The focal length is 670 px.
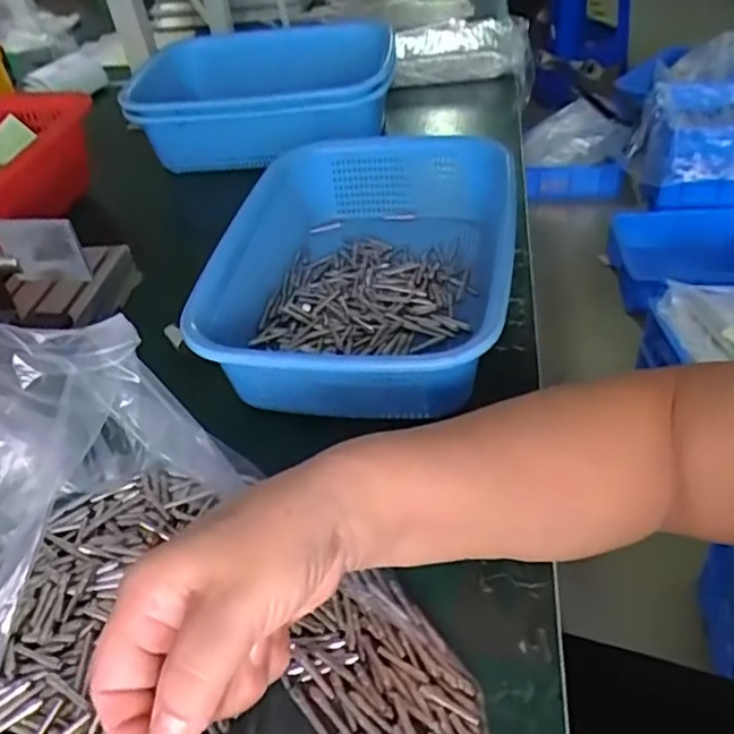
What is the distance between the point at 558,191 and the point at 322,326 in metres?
1.993

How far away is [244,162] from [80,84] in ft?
1.310

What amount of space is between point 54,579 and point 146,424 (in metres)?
0.102

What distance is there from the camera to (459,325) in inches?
19.36

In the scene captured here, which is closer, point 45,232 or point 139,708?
point 139,708

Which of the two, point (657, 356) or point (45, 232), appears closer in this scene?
point (45, 232)

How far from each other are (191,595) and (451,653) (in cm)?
13.6

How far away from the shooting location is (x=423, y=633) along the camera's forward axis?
1.082 feet

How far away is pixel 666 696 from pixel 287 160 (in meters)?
0.557

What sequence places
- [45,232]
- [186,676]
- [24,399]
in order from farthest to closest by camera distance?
[45,232] > [24,399] > [186,676]

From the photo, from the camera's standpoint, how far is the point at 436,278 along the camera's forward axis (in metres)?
0.540

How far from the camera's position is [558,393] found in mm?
361

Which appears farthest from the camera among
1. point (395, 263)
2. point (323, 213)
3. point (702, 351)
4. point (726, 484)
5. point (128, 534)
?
point (702, 351)

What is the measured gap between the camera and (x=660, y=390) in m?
0.345

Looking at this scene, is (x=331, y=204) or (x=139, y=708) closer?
(x=139, y=708)

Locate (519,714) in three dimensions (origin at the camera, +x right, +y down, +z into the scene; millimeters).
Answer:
(69, 158, 304)

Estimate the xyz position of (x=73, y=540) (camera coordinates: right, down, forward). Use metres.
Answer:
(-0.174, 0.103, 0.396)

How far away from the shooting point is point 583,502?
0.324 m

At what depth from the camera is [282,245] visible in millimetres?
575

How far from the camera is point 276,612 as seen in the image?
0.255m

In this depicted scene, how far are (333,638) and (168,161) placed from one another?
600mm

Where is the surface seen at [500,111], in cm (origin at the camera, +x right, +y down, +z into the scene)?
(17.4, -33.4, 87.5)

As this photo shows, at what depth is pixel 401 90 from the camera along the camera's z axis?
0.866m
